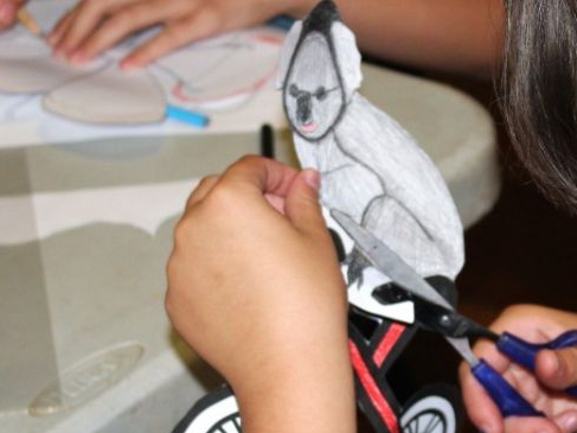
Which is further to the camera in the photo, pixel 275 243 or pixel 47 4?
pixel 47 4

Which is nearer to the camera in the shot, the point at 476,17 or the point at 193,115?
the point at 193,115

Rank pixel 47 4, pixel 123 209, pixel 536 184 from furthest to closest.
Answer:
1. pixel 47 4
2. pixel 123 209
3. pixel 536 184

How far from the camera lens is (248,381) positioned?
2.04ft

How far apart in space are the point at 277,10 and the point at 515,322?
34 centimetres

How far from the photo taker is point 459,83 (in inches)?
80.1

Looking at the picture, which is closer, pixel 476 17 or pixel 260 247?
pixel 260 247

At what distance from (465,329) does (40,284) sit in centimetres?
23

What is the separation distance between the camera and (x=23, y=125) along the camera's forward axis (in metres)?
0.90

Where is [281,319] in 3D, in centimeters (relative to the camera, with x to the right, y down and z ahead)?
(0, 5, 62)

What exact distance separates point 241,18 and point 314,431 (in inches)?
18.2

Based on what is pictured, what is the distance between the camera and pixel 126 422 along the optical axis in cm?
66

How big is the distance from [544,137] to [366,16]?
50cm

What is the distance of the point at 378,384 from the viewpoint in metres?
0.65

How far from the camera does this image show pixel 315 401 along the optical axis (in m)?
0.61

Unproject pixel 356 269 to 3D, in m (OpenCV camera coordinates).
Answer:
(0.03, 0.03, 0.67)

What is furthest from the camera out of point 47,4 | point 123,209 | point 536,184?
point 47,4

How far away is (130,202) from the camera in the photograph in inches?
31.9

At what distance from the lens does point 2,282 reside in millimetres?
750

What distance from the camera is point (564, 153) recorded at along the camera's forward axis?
1.90 ft

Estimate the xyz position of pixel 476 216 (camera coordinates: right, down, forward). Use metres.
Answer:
(0.12, 0.00, 0.84)

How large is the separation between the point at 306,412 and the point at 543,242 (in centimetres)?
141

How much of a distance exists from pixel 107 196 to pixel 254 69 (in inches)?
7.0
